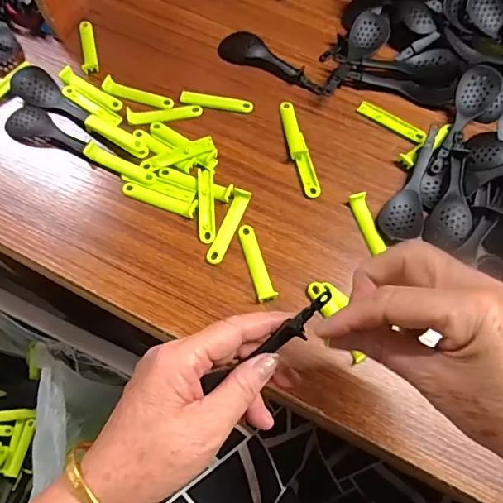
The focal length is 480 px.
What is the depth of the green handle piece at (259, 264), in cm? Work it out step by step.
Edges: (241, 226), (269, 301)
Physical size ≈ 7.2 cm
Size in pixels = √((269 − 241)² + (301 − 226)²) = 80 px
Depth = focal length × physical size / size in pixels = 480 × 7.2 / 80 = 43.2 cm
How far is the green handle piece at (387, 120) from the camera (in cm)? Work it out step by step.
Edges: (359, 105), (424, 140)
Physical size ≈ 7.7 cm
Size in pixels = √((424 − 359)² + (140 − 105)²) = 74 px
Depth = focal length × physical size / size in pixels = 480 × 7.7 / 74 = 49.9 cm
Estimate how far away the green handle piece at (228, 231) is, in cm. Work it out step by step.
Edges: (244, 190), (212, 265)
Physical size ≈ 7.5 cm
Size in pixels = √((244 − 212)² + (265 − 190)²) = 82 px
Depth = focal length × physical size / size in pixels = 480 × 7.5 / 82 = 43.9 cm
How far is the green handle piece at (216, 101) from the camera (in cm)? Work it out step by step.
Edges: (180, 96), (253, 108)
Physical size ≈ 7.9 cm
Size in pixels = √((253 − 180)² + (108 − 96)²) = 74 px
Depth = focal length × physical size / size in pixels = 480 × 7.9 / 74 = 51.2 cm
